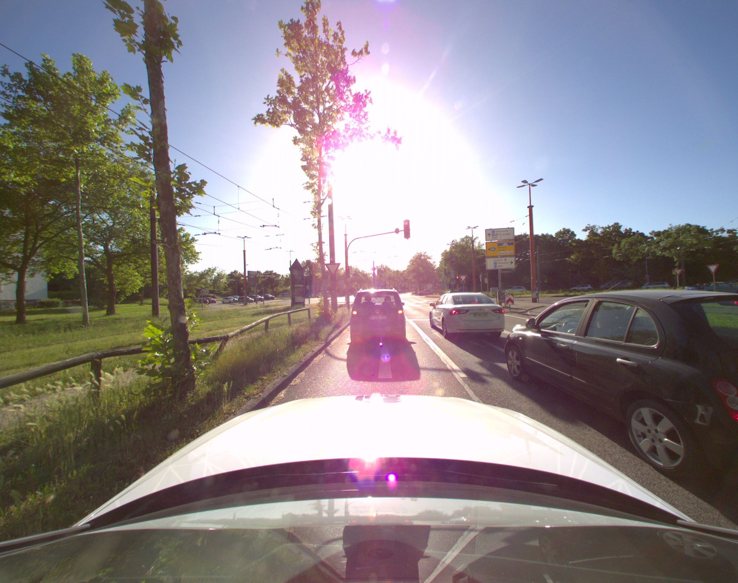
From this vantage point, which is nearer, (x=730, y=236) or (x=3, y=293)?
(x=3, y=293)

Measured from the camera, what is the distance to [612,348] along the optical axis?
2787mm

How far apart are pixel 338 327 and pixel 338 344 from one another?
8.79 feet

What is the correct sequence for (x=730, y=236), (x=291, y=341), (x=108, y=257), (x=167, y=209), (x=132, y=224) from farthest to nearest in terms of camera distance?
(x=730, y=236), (x=108, y=257), (x=132, y=224), (x=291, y=341), (x=167, y=209)

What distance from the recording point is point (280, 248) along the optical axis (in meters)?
22.2

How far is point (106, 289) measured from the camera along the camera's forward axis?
31.6 metres

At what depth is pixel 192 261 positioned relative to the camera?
29.9 metres

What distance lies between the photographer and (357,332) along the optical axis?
26.8 ft

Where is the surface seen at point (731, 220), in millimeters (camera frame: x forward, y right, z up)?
(31107, 40223, 7678)

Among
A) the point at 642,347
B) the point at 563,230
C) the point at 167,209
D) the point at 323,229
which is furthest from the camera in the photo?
the point at 563,230

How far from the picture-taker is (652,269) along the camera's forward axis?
55.7 m

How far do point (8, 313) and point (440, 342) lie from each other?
43.1m

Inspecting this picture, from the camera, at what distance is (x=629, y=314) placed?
2781mm

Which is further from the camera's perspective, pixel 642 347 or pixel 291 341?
pixel 291 341

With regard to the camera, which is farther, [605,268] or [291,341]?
[605,268]

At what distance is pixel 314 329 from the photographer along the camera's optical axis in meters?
9.67

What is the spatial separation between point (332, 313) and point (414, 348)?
6.10m

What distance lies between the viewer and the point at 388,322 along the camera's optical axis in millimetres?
8058

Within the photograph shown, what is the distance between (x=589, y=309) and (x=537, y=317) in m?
1.00

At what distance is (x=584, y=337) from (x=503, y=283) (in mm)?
73294

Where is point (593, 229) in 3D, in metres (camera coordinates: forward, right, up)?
(61.90, 49.09, 13.43)

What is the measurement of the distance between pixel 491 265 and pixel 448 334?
15517mm

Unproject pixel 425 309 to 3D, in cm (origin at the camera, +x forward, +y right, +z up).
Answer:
(2315, 430, -164)
